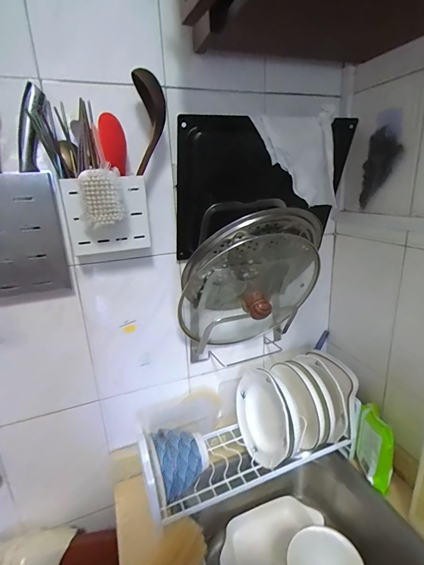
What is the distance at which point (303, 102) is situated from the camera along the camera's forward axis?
649mm

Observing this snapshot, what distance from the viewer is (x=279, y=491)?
75.1cm

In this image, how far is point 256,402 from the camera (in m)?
0.705

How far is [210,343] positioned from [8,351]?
397mm

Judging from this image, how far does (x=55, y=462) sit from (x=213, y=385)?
1.213 feet

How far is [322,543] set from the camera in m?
0.537

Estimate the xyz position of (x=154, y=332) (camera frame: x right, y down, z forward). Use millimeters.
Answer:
(-124, 108, 668)

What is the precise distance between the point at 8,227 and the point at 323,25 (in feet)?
2.180

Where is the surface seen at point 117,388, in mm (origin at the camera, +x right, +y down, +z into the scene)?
(-204, 230, 676)

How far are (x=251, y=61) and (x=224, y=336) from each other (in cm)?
55.8

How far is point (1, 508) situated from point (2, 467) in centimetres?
9.2

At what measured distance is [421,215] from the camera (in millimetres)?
560

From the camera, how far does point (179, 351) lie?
700 mm

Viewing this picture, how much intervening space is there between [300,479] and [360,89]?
0.875 meters

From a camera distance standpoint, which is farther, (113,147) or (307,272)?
(307,272)

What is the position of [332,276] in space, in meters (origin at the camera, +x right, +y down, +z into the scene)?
(0.305, -0.015, 0.791)

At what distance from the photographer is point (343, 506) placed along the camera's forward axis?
0.727 meters

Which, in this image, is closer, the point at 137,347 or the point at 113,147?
the point at 113,147

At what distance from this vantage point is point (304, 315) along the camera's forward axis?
0.806 metres

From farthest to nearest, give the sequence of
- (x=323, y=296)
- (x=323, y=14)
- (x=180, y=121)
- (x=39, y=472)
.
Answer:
1. (x=323, y=296)
2. (x=39, y=472)
3. (x=323, y=14)
4. (x=180, y=121)

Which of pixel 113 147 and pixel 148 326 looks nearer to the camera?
pixel 113 147

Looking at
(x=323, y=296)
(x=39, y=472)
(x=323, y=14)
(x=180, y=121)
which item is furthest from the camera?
(x=323, y=296)

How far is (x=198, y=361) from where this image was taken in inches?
28.44
